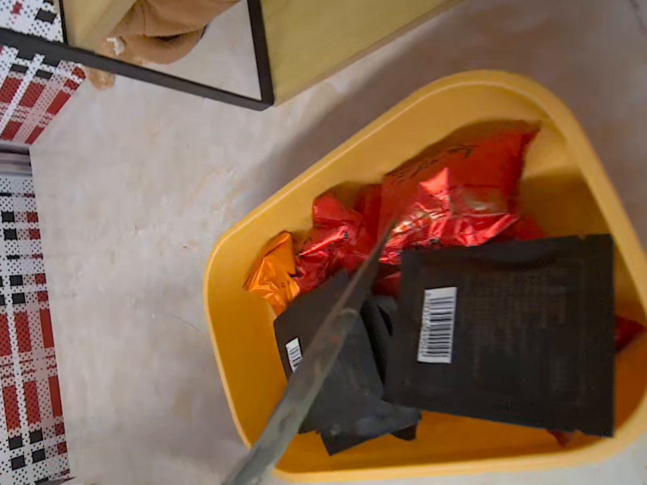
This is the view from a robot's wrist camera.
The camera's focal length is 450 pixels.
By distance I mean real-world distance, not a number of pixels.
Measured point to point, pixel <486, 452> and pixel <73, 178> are 24.0 inches apart.
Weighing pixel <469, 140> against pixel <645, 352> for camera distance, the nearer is pixel <645, 352>.
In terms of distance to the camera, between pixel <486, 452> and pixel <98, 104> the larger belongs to pixel <98, 104>.
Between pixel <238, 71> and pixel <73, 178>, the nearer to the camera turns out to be pixel <238, 71>.
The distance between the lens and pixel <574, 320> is 8.4 inches.
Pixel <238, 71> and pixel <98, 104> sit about 10.7 inches from each other.
